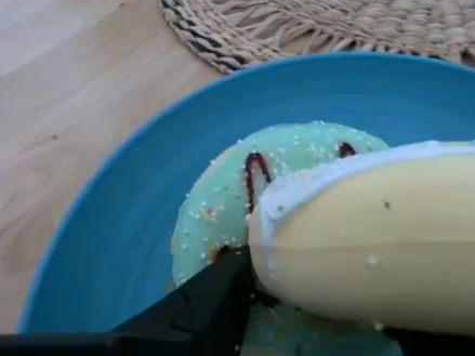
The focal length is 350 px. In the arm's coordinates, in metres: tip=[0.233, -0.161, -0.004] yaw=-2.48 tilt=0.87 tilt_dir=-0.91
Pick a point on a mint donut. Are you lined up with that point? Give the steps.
Mint donut: pixel (245, 200)
Spot straight below the gripper: (312, 254)
Gap right in the image ≈ -0.020 m
Gap up in the image ≈ 0.010 m
Image right, in the arm's axes = (cos(yaw), sin(yaw)) = (cos(-2.48), sin(-2.48)) = (-0.789, -0.614)
Image up, in the arm's axes = (-sin(yaw), cos(yaw)) = (0.614, -0.789)
Move = gap right × image right + gap up × image up = -0.020 × (-0.789, -0.614) + 0.010 × (0.614, -0.789) = (0.022, 0.004) m
Goal = tip + move = (0.233, -0.161) + (0.022, 0.004) = (0.255, -0.157) m
Length of the move = √(0.022² + 0.004²) = 0.022 m
Lined up (within 0.02 m)? 0.022 ≥ 0.02, so no
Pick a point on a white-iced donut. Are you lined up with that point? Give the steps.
White-iced donut: pixel (439, 233)
Spot straight below the gripper: (312, 254)
Gap right in the image ≈ 0.014 m
Gap up in the image ≈ -0.016 m (as if seen from straight overhead; perspective puts the point's pixel above the landing spot)
Image right, in the arm's axes = (cos(yaw), sin(yaw)) = (cos(-2.48), sin(-2.48)) = (-0.789, -0.614)
Image up, in the arm's axes = (-sin(yaw), cos(yaw)) = (0.614, -0.789)
Move = gap right × image right + gap up × image up = 0.014 × (-0.789, -0.614) + (-0.016) × (0.614, -0.789) = (-0.021, 0.004) m
Goal = tip + move = (0.233, -0.161) + (-0.021, 0.004) = (0.212, -0.157) m
Length of the move = √((-0.021)² + 0.004²) = 0.021 m
Lined up (within 0.02 m)? 0.021 ≥ 0.02, so no
